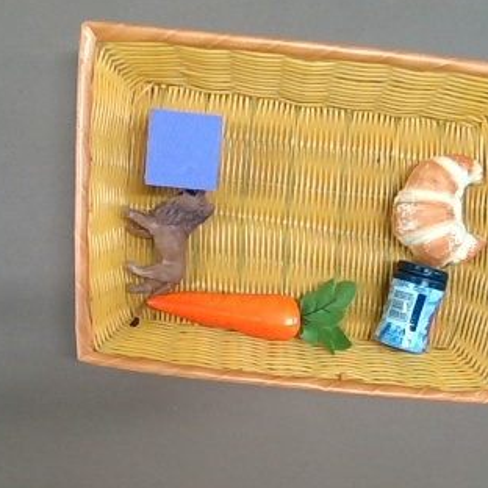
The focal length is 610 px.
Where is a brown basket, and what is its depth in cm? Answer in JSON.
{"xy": [329, 124], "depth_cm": 55.5}
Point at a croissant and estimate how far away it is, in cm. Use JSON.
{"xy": [426, 218], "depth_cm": 52.7}
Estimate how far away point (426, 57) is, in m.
0.484
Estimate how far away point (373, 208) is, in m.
0.568
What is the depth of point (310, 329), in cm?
55.9
